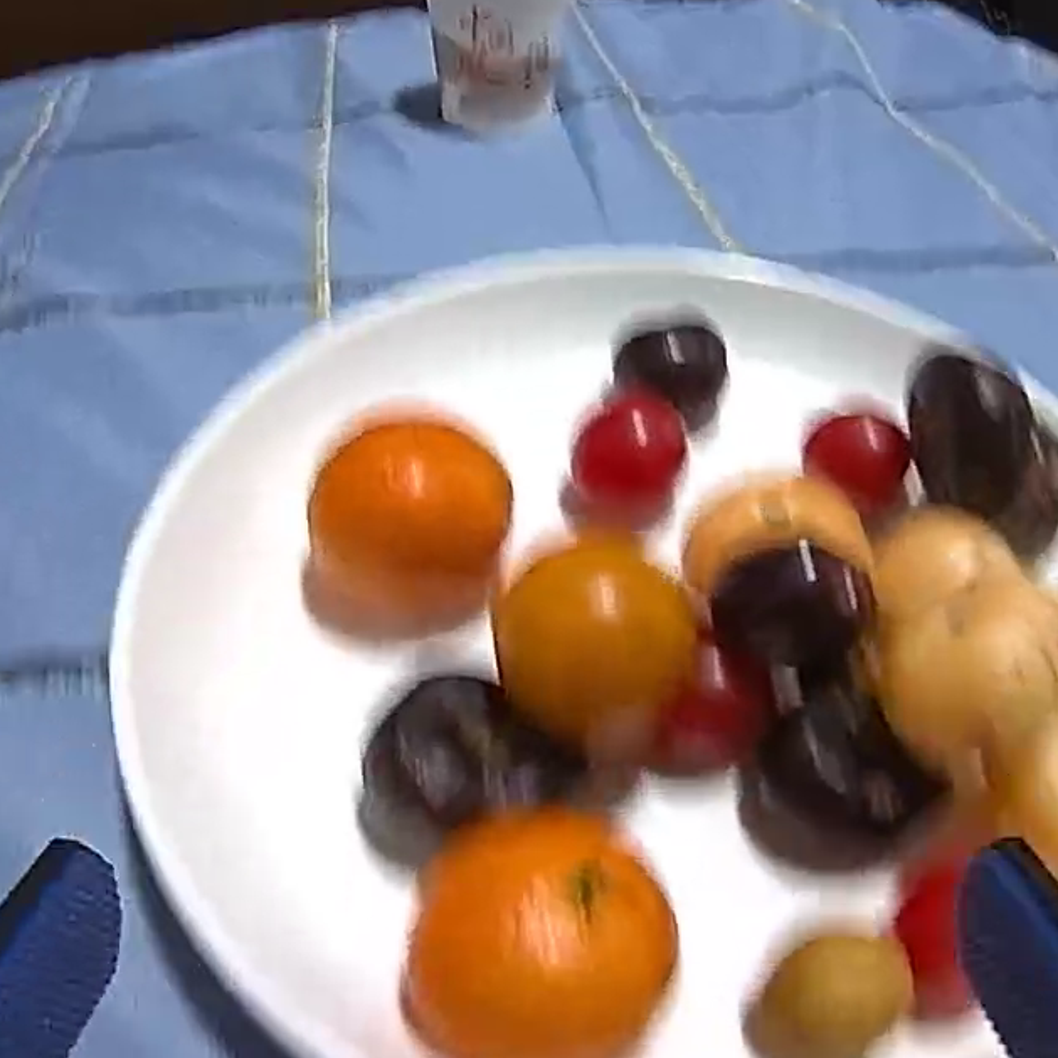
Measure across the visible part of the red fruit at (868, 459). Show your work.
Real size: about 2.7 cm
Opposite edges: (819, 422), (904, 487)
Apparent size = sqrt((904 - 819)^2 + (487 - 422)^2) = 107 px
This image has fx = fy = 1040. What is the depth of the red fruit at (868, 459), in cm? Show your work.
Distance = focal length * real size / apparent size = 1040 * 2.7 / 107 = 26.2 cm
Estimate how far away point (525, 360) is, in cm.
29.2
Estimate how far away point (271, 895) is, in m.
0.179
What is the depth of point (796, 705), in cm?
20.1
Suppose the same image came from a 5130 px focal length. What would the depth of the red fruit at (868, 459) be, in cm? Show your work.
Distance = focal length * real size / apparent size = 5130 * 2.7 / 107 = 129.4 cm
